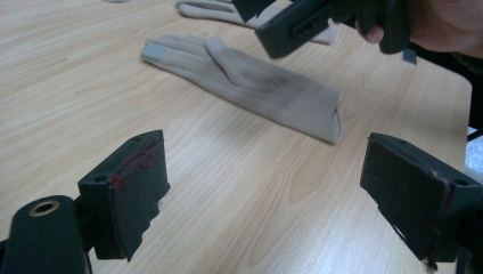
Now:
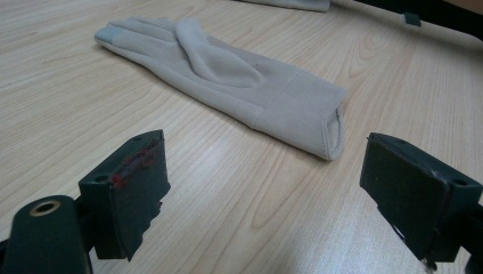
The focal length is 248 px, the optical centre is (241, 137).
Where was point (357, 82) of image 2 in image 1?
[349, 126]
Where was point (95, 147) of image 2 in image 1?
hidden
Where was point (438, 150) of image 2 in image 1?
hidden
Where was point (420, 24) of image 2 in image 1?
[416, 62]
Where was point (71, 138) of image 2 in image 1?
hidden
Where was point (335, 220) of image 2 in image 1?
[315, 259]
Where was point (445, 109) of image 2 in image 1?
hidden
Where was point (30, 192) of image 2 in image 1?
hidden
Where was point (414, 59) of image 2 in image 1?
[403, 102]
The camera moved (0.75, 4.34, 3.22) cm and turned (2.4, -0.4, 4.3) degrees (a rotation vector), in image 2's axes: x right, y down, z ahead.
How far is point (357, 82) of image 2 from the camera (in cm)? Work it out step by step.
In image 1: (349, 126)
Lens distortion: small
Corrected for the turn = (349, 126) rotated by (-2.4, 0.4, -4.3) degrees = (350, 128)
Parallax in y = 128 - 82 = 46 px
Pixels from centre = 128 - 137 = -9 px
Depth = (focal length * move down - pixels from centre * move ahead) / parallax = (248 * 4.34 - (-9) * 3.22) / 46 = (1076.32 - (-28.98)) / 46 = 1105.3 / 46 = 24.0 cm
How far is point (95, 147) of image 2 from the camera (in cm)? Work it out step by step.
In image 1: hidden, so can't triangulate
Estimated depth ≈ 15.8 cm
